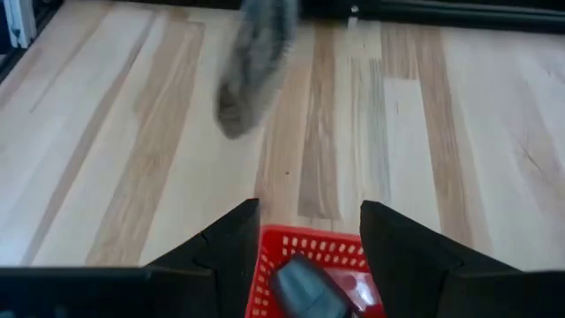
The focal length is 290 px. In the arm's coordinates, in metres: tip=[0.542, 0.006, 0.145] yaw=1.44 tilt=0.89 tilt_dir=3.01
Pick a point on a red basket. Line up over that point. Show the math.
Red basket: pixel (332, 248)
Going straight down, the gripper lands at: (296, 263)
Gap right in the image ≈ 0.027 m
Gap up in the image ≈ 0.012 m
Image right, in the arm's axes = (cos(yaw), sin(yaw)) = (cos(1.44), sin(1.44)) = (0.130, 0.991)
Image up, in the arm's axes = (-sin(yaw), cos(yaw)) = (-0.991, 0.130)
Move = gap right · image right + gap up · image up = 0.027 · (0.130, 0.991) + 0.012 · (-0.991, 0.130) = (-0.008, 0.028) m
Goal = tip + move = (0.542, 0.006) + (-0.008, 0.028) = (0.534, 0.034) m
Distance to move = √((-0.008)² + 0.028²) = 0.029 m
Lined up to begin with (within 0.02 m)? 0.029 ≥ 0.02, so no
